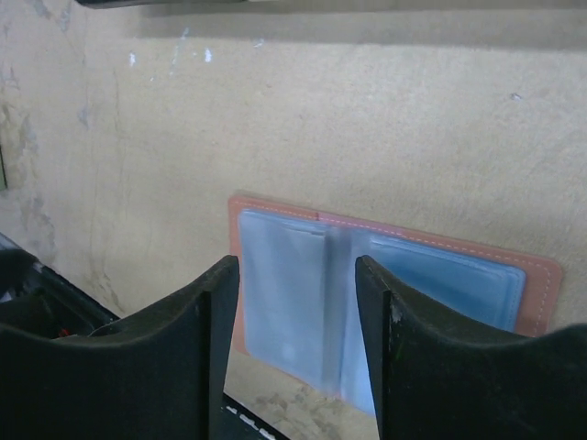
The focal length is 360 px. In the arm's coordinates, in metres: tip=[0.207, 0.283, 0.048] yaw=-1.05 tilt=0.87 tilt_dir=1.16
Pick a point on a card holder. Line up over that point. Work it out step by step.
Card holder: at (440, 276)
Going straight down, the gripper lands at: (337, 243)
Gap right in the picture ≈ 0.050 m
Gap up in the picture ≈ -0.006 m
Picture right, in the arm's axes = (cos(yaw), sin(yaw)) = (cos(-1.05), sin(-1.05)) = (0.498, -0.867)
Picture up, in the arm's axes = (-sin(yaw), cos(yaw)) = (0.867, 0.498)
Move = gap right * picture right + gap up * picture up = 0.050 * (0.498, -0.867) + (-0.006) * (0.867, 0.498) = (0.020, -0.046) m
New position = tip + move = (0.207, 0.283) + (0.020, -0.046) = (0.227, 0.237) m
Length of the move = sqrt(0.020^2 + (-0.046)^2) = 0.050 m
Lined up before moving (within 0.02 m)? 0.050 >= 0.02, so no
